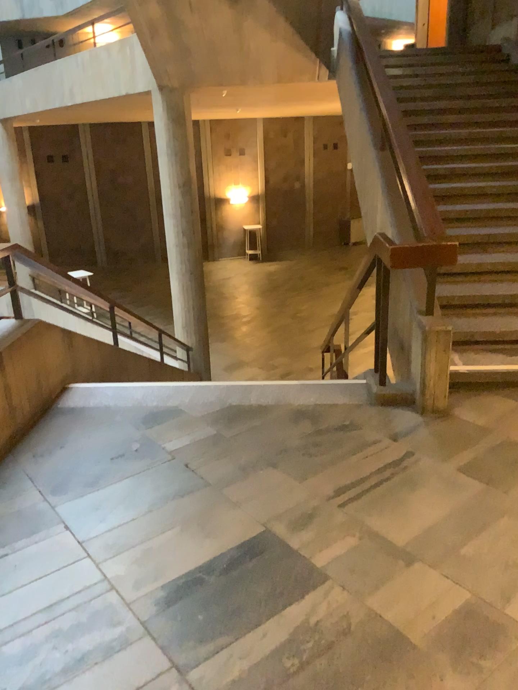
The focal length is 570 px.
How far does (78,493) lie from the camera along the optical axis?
252cm

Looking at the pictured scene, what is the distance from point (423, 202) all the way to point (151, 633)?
257 centimetres

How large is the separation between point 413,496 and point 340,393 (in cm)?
105

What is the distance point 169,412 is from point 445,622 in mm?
1897

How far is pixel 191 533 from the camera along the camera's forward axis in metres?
2.24

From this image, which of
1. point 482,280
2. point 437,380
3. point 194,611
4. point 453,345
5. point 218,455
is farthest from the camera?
point 482,280

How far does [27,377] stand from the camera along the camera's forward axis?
314cm

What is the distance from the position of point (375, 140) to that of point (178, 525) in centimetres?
301

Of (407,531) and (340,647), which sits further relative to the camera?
(407,531)

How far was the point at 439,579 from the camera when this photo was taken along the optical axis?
1968 millimetres

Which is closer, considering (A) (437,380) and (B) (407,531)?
(B) (407,531)

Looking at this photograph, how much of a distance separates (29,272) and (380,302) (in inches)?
83.6

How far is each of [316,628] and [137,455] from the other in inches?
52.4

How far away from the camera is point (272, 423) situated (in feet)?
10.2

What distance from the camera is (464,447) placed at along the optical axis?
9.13ft

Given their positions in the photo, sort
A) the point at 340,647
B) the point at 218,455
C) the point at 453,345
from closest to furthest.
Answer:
the point at 340,647 → the point at 218,455 → the point at 453,345

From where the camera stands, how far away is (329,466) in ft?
8.79

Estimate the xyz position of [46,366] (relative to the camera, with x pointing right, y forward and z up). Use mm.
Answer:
(-1254, 3389, -172)

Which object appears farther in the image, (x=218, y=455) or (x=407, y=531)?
(x=218, y=455)

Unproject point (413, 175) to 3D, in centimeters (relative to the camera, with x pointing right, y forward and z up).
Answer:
(94, 346, 98)

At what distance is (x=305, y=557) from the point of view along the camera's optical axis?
2096 mm

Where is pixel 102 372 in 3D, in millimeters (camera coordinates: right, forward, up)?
(-1112, 4102, -247)

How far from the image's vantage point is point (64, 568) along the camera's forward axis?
208cm
